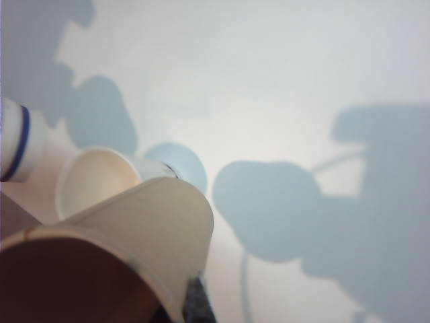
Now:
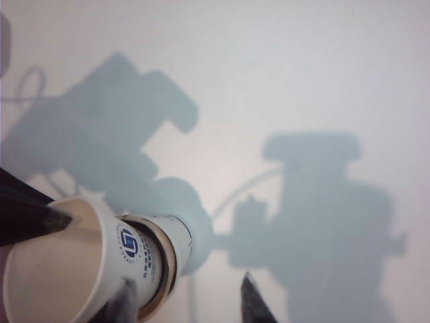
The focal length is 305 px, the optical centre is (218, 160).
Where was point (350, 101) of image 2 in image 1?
[370, 18]
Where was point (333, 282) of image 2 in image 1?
[359, 250]
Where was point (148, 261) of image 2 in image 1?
moved
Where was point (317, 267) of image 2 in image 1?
[337, 231]
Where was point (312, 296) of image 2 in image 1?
[332, 266]
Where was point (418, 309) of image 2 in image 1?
out of view
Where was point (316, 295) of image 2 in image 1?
[338, 265]
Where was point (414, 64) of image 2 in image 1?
out of view
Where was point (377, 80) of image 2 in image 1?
out of view
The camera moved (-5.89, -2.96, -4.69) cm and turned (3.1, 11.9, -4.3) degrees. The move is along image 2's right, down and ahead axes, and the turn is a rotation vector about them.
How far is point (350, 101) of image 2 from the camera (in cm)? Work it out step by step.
Same point in image 1: (370, 18)
Lens distortion: small
With the camera's turn undone = (370, 18) rotated by (-3.1, -11.9, 4.3) degrees = (303, 56)
Shift in x = 303 - 350 = -47 px
Pixels from centre = 303 - 218 = 85 px
Depth = (focal length × move right - pixels from centre × move ahead) / shift = (305 × (-5.89) - 85 × (-4.69)) / (-47) = (-1796.45 - (-398.65)) / (-47) = -1397.8 / (-47) = 29.7 cm
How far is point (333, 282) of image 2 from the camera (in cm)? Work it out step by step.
Same point in image 1: (359, 250)
Lens distortion: small
With the camera's turn undone = (359, 250) rotated by (-3.1, -11.9, 4.3) degrees = (283, 269)
Shift in x = 283 - 333 = -50 px
Pixels from centre = 283 - 218 = 65 px
Depth = (focal length × move right - pixels from centre × move ahead) / shift = (305 × (-5.89) - 65 × (-4.69)) / (-50) = (-1796.45 - (-304.85)) / (-50) = -1491.6 / (-50) = 29.8 cm
